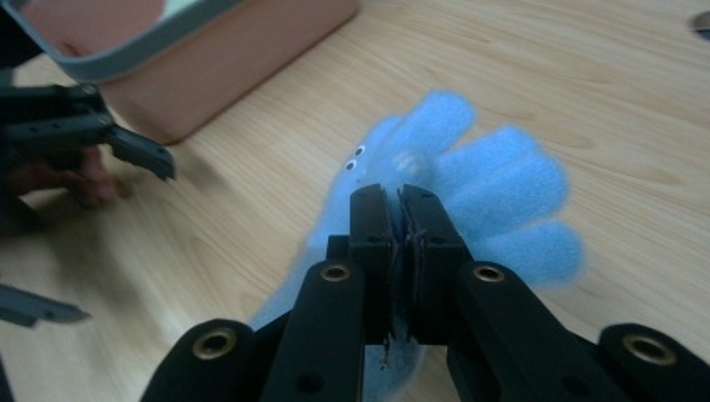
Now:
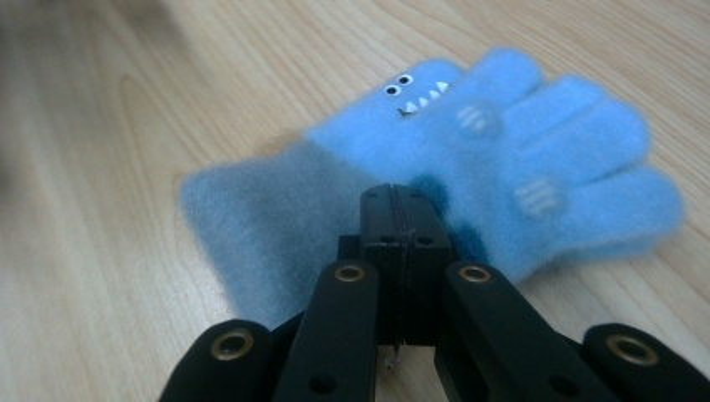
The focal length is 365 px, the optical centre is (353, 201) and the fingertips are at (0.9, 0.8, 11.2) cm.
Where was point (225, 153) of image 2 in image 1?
[269, 275]
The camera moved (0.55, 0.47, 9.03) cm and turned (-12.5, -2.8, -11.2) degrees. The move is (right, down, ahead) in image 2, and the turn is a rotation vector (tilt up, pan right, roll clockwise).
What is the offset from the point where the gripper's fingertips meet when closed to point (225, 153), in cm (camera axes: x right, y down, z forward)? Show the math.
Match in image 1: (269, 275)
Lens distortion: small
With the camera's turn undone = (269, 275) rotated by (12.5, 2.8, 11.2) degrees = (284, 179)
Disparity in x = 284 - 225 = 59 px
Pixels from centre = 284 - 353 = -69 px
Depth = (focal length * move right - pixels from centre * move ahead) / disparity = (365 * 0.55 - (-69) * 9.03) / 59 = (200.75 - (-623.07)) / 59 = 823.82 / 59 = 14.0 cm
Right of the camera = (x - centre x) * depth / focal length = (225 - 353) * 14.0 / 365 = -4.9 cm
Down from the camera = (y - centre y) * depth / focal length = (153 - 201) * 14.0 / 365 = -1.8 cm
From the fingertips = (right, down, depth) - fingertips = (-4.9, -1.8, 14.0) - (0.9, 0.8, 11.2) = (-5.8, -2.6, 2.8) cm
Would closing now pinch that exact spot? no
